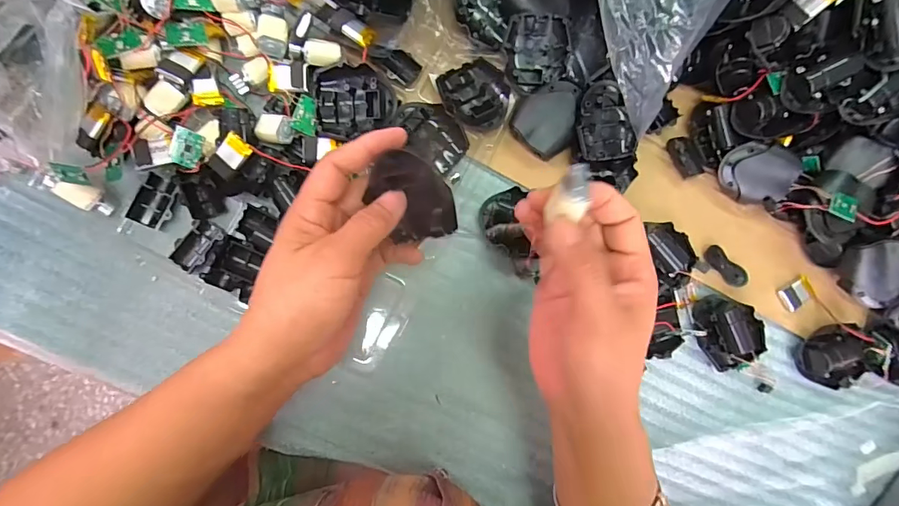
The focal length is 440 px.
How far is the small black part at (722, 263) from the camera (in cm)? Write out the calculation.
Endpoints: (706, 248), (745, 285)
True size ≈ 4.6 cm
Apparent size = √((745 - 706)² + (285 - 248)²) = 54 px
Distance = focal length × true size / apparent size = 440 × 4.6 / 54 = 37.5 cm
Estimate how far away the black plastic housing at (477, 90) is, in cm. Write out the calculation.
Endpoints: (463, 64), (494, 129)
True size ≈ 5.9 cm
Apparent size = √((494 - 463)² + (129 - 64)²) = 72 px
Distance = focal length × true size / apparent size = 440 × 5.9 / 72 = 36.1 cm
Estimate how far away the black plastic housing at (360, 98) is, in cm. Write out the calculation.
Endpoints: (315, 101), (397, 101)
True size ≈ 6.1 cm
Apparent size = 397 - 315 = 82 px
Distance = focal length × true size / apparent size = 440 × 6.1 / 82 = 32.7 cm
